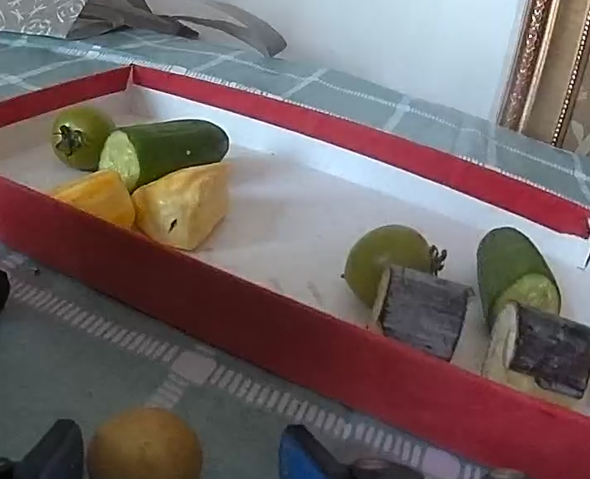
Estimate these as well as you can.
> Where along the depth axis is the surface at column 455, row 303, counting from the camera (cm)?
20.7cm from the camera.
> Give the depth of the surface at column 139, row 135 relative to the camera. Measure in cm.
Estimated at 27.6cm.
> How far does the surface at column 139, row 135 sit from the surface at column 491, row 193 (cm)?
Straight line: 19.4cm.
